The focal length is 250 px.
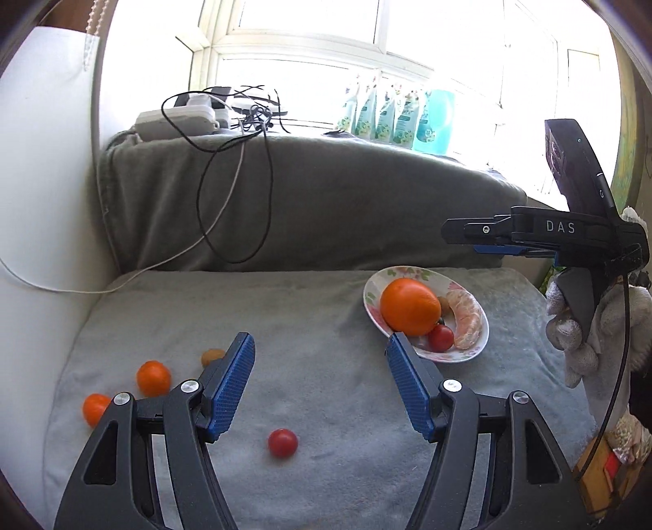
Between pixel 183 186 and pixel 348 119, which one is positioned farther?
pixel 348 119

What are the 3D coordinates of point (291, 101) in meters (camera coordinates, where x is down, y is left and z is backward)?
(-0.731, 0.131, -0.895)

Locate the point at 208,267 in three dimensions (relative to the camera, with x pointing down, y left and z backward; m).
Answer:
(-0.006, 0.177, -0.364)

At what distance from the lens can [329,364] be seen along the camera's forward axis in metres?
0.251

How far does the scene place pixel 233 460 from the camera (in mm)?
151

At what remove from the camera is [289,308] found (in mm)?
312

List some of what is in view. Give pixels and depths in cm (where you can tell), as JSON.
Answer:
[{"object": "loose cherry tomato", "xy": [283, 442], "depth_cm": 16.1}, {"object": "white armrest", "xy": [44, 244]}, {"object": "plate", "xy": [373, 294], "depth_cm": 31.9}, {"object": "brown fruit", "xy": [212, 357]}]

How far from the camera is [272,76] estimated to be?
0.811m

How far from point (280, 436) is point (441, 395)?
0.153 meters

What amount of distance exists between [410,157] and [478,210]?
194 millimetres

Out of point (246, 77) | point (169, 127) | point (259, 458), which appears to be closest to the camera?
point (259, 458)

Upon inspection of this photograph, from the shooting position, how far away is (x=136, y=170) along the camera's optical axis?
25.1 centimetres

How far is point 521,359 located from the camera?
26.0cm

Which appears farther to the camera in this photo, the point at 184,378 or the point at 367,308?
the point at 367,308

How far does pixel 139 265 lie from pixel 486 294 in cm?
60.6

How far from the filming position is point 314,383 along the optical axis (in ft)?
0.754

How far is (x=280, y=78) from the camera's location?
0.822 meters

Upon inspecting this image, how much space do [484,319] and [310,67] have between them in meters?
1.110
